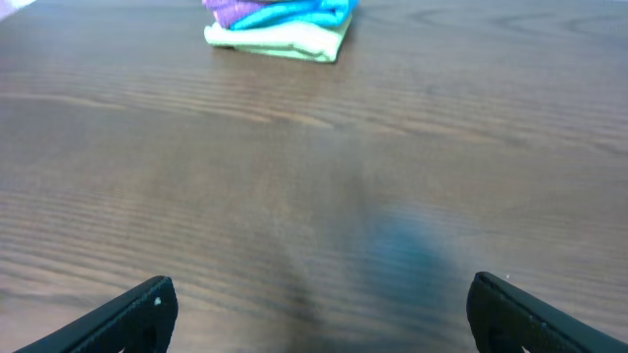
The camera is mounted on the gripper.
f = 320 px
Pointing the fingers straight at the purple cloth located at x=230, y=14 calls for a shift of 10.1 centimetres left and 8.0 centimetres up.
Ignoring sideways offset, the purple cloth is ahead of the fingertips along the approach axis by 34.2 centimetres.
